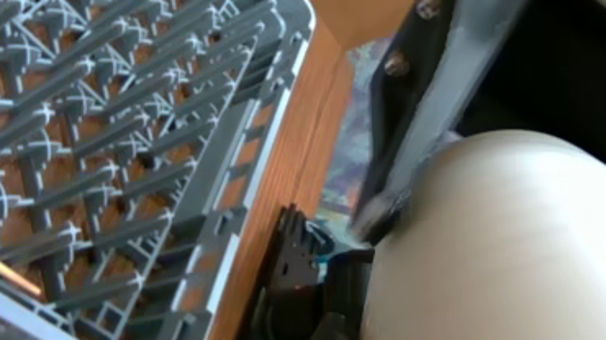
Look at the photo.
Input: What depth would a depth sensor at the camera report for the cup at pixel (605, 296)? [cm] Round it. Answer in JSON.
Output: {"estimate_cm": 5}
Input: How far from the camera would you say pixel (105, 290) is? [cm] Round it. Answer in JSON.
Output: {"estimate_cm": 37}
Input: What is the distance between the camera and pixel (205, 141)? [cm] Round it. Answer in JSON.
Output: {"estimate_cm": 52}
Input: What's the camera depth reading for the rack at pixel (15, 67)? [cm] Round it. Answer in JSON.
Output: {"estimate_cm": 42}
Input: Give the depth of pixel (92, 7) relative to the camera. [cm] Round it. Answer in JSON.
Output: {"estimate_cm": 49}
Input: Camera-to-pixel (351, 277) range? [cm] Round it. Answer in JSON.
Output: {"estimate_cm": 45}
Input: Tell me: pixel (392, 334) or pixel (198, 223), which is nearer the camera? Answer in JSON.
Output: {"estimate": "pixel (392, 334)"}
